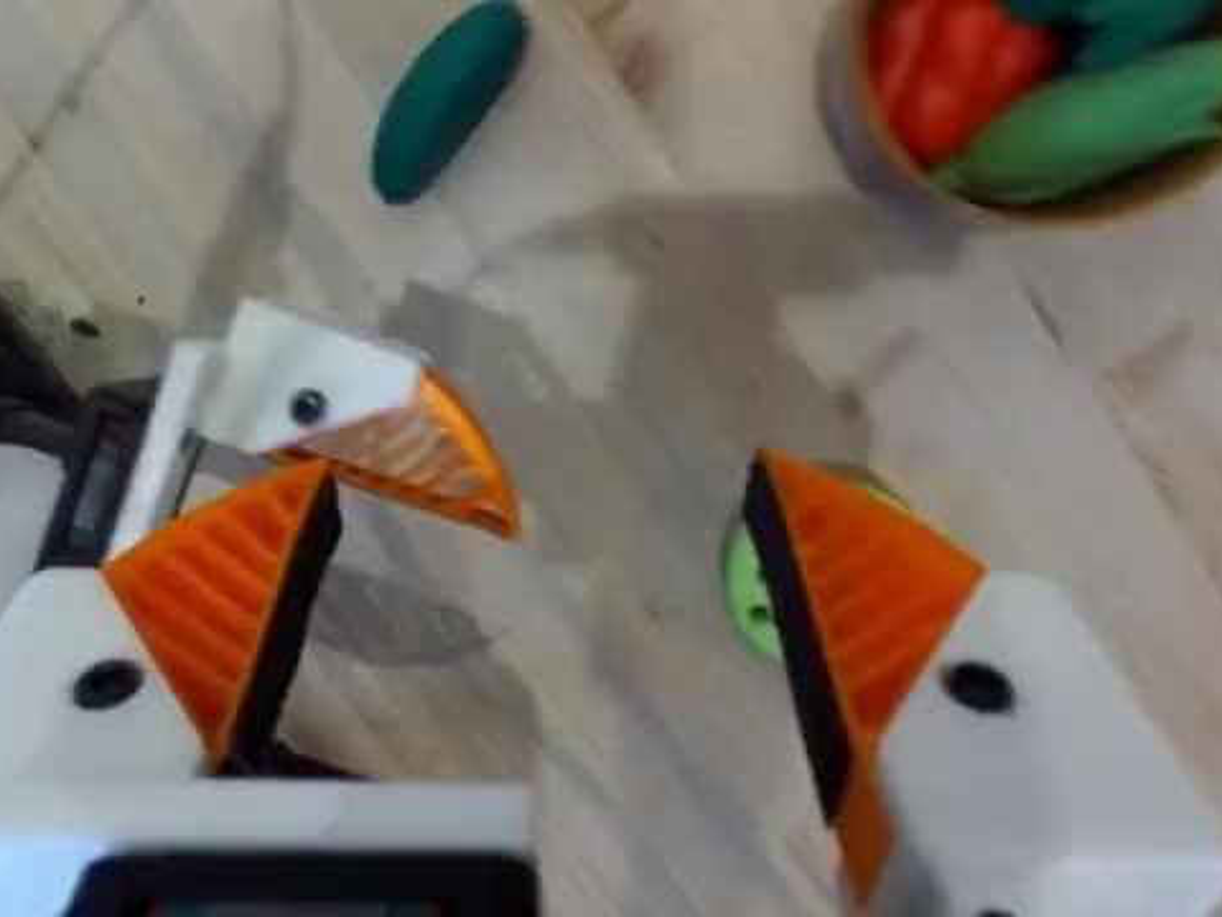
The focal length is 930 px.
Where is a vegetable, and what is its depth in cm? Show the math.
Location: (446, 98)
Edge pixels: (408, 70), (477, 123)
Apparent span = √((477 − 408)² + (123 − 70)²) = 87 px
True span ≈ 3.3 cm
Distance = focal length × true span ÷ apparent span = 930 × 3.3 ÷ 87 = 35.3 cm
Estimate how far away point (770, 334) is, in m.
0.403
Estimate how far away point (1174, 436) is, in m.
0.393
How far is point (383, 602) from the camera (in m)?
0.453
